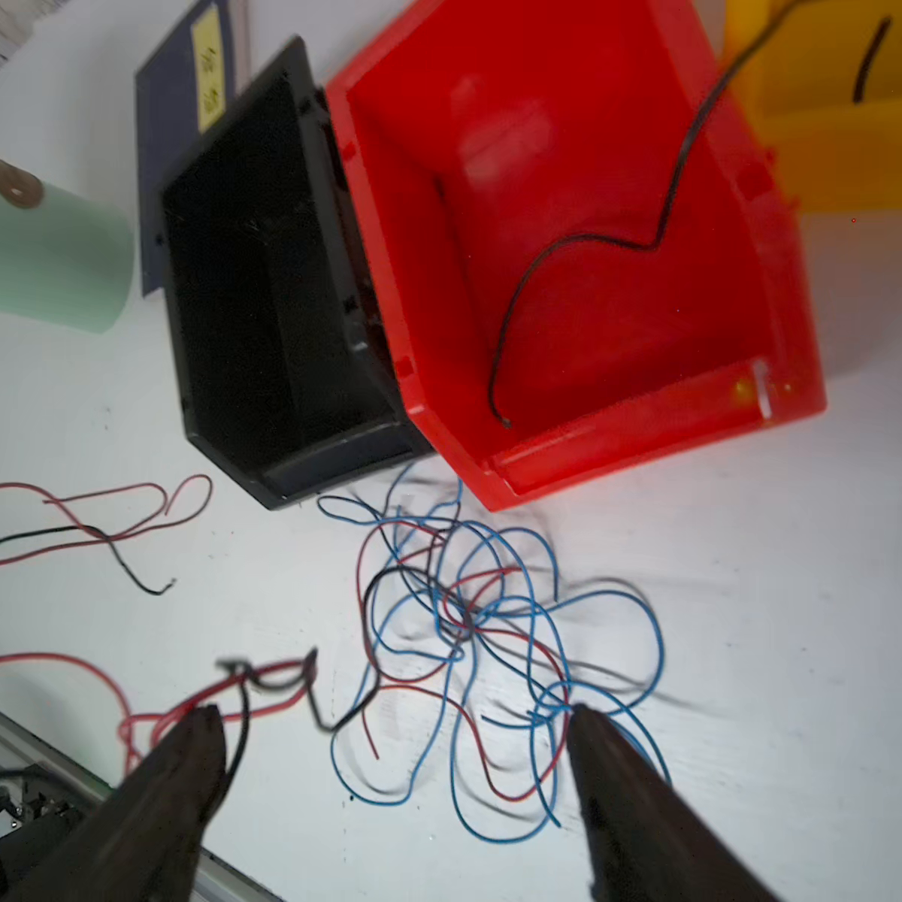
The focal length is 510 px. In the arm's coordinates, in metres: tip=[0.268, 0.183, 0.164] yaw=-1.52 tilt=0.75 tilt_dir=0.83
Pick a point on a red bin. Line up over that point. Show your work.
Red bin: at (579, 234)
Where the gripper would land: (580, 585)
Error right in the image ≈ 0.003 m
Error up in the image ≈ 0.146 m
Image right, in the arm's axes = (cos(yaw), sin(yaw)) = (cos(-1.52), sin(-1.52)) = (0.051, -0.999)
Image up, in the arm's axes = (-sin(yaw), cos(yaw)) = (0.999, 0.051)
Move = error right * image right + error up * image up = 0.003 * (0.051, -0.999) + 0.146 * (0.999, 0.051) = (0.146, 0.004) m
New position = tip + move = (0.268, 0.183) + (0.146, 0.004) = (0.414, 0.187) m
Distance to move = sqrt(0.146^2 + 0.004^2) = 0.146 m
Already lined up (within 0.02 m)? 0.146 >= 0.02, so no
